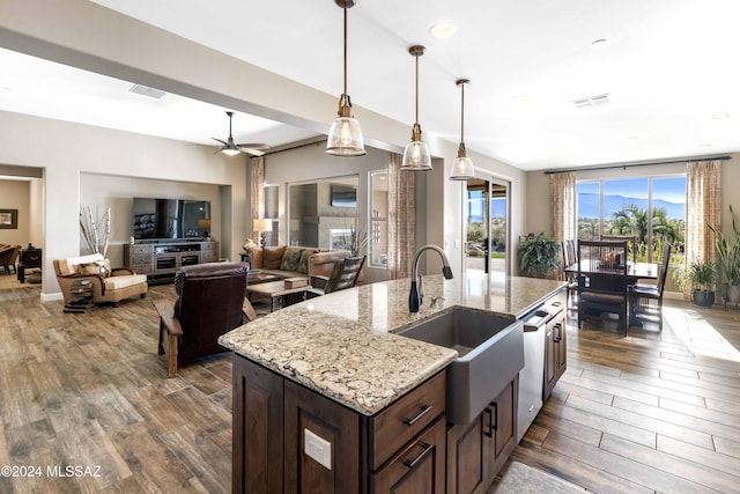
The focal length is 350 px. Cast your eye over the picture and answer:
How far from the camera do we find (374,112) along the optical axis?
4.16 m

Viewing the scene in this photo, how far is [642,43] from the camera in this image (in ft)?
8.40

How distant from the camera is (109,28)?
2248mm

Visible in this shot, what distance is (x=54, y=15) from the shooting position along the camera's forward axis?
2053 mm

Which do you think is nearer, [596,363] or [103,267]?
[596,363]

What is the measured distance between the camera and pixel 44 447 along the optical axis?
2.15 metres

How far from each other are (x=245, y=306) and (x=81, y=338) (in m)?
2.14

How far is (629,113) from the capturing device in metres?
4.13

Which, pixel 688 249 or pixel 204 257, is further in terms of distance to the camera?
pixel 204 257

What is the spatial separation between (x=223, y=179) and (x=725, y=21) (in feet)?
27.4

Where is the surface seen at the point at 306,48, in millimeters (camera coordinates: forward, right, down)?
(2695, -486, -1533)

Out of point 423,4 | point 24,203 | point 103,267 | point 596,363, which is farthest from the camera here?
point 24,203

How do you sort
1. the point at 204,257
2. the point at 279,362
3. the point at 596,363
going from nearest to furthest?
the point at 279,362, the point at 596,363, the point at 204,257

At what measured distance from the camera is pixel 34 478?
1891 mm

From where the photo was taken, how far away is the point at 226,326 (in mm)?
3447

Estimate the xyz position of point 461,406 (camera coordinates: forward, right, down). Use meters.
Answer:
(1.28, 0.34, 0.58)

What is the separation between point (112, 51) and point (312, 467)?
271 centimetres

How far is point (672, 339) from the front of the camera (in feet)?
13.7

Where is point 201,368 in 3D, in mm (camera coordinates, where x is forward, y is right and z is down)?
(3365, -1619, 1168)

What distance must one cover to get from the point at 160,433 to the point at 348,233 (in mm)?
5012

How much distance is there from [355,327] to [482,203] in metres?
5.64

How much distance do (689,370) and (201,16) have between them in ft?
16.5
